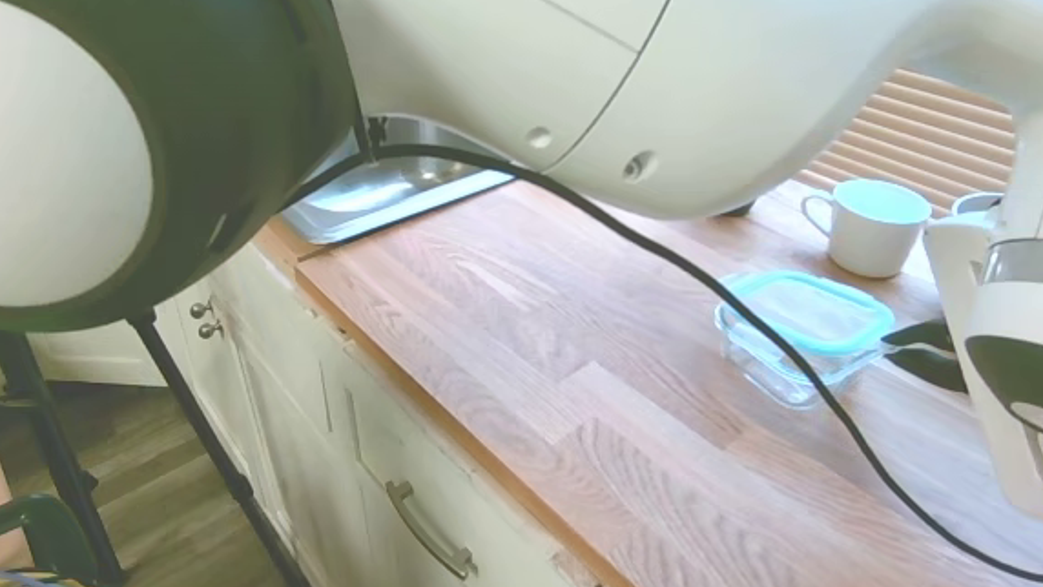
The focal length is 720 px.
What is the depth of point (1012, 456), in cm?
46.0
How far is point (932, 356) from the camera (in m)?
0.527
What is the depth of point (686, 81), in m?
0.185
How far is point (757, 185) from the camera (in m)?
0.205
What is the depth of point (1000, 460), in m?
0.472
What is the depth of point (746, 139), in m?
0.195
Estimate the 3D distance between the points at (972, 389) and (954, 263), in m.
0.093
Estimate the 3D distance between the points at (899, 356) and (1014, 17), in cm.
37.5
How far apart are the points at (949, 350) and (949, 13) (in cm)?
35.4
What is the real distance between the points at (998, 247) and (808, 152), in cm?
17.8
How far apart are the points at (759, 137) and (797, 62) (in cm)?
2.2
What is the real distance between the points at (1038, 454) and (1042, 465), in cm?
0.7
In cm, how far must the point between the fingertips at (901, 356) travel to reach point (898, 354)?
1.7
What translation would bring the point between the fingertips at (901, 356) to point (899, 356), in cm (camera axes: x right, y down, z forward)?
-1.0, -0.3, -1.5
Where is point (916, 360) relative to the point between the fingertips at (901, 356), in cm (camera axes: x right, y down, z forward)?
-0.8, -0.4, -3.5
